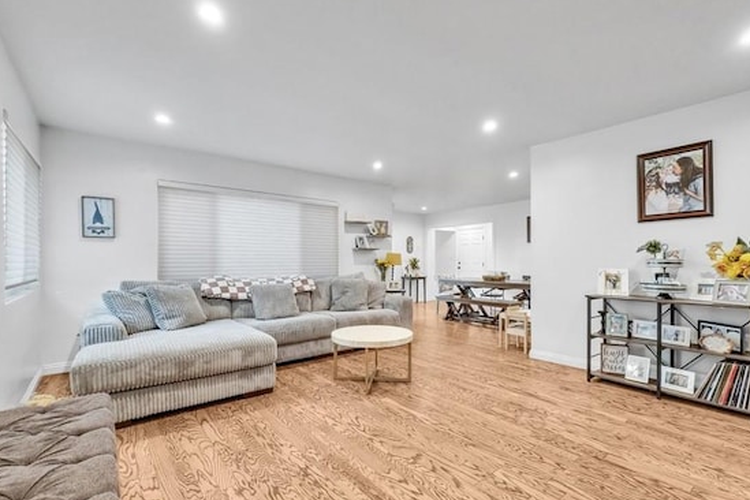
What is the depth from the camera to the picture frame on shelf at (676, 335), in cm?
292.2
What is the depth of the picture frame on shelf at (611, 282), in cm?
328.1
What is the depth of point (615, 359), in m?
3.250
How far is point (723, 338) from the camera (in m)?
2.701
